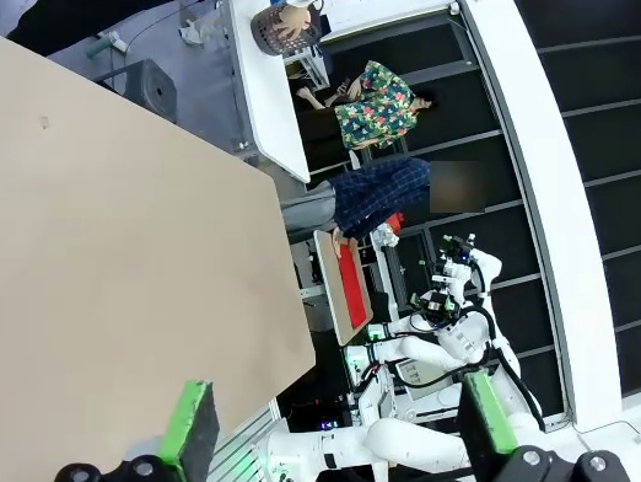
Q1. Find how much deeper the point at 570,71 is than the basket at 278,30 in this image. Report lengths in metres. Reply in plain English.
A1. Something like 2.55 m.

Q2. What distance is the point at 533,159 from the camera at, in metres? Reply in plain English.
A2. Its depth is about 4.24 m.

Q3. Depth reading at the point at 634,181, in metres? Reply in plain English.
A3. 3.93 m, roughly.

Q4. In the actual world, the basket at 278,30 is how far from the point at 533,159, in metres? Reply in plain English.
A4. Best guess: 3.58 m.

Q5. Please tell me the depth of the point at 159,81 as seen from the camera. Report lengths in metres. Reply in plain English.
A5. About 1.72 m.

Q6. From the viewpoint of this shot, is the point at 592,233 under 6.1 m away? Reply YES or NO.
A6. YES.

Q7. Depth of the point at 241,58 from the viewer, in metres? Reply in plain English.
A7. 1.38 m, roughly.

Q8. What is the direct line distance between the point at 241,58 and the point at 592,233, in metres? Reply in plain English.
A8. Around 4.13 m.

